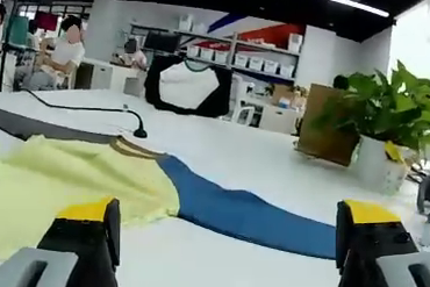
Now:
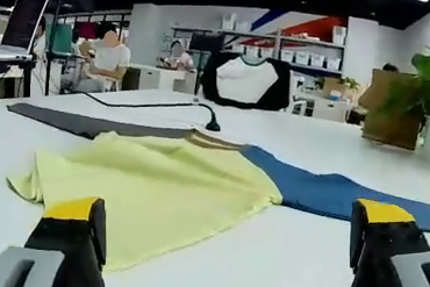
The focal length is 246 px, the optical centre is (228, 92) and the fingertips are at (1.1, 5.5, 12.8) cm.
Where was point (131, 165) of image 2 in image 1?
[53, 169]
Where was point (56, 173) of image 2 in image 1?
out of view
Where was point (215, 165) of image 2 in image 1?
[125, 173]
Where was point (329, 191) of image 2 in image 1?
[233, 207]
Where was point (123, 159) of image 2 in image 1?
[47, 163]
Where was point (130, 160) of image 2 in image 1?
[52, 165]
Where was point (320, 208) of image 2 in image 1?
[214, 223]
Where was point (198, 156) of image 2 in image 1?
[111, 163]
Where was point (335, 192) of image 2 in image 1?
[239, 208]
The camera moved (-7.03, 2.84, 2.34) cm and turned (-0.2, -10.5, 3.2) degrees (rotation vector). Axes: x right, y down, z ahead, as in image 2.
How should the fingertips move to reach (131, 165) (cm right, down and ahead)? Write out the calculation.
Match in image 1: (53, 169)
Lens distortion: too large to triangulate
Estimated depth ≈ 31.0 cm
Right of the camera ≈ -13.3 cm
Down from the camera ≈ 10.1 cm
From the fingertips = (right, down, depth) - fingertips = (-13.3, 10.1, 31.0) - (1.1, 5.5, 12.8) = (-14.4, 4.6, 18.2) cm
Between the fingers? no
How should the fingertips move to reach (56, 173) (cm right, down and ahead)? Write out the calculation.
Match in image 1: out of view, so can't triangulate
Estimated depth ≈ 23.9 cm
Right of the camera ≈ -21.5 cm
Down from the camera ≈ 10.2 cm
From the fingertips = (right, down, depth) - fingertips = (-21.5, 10.2, 23.9) - (1.1, 5.5, 12.8) = (-22.6, 4.7, 11.1) cm
Between the fingers? no
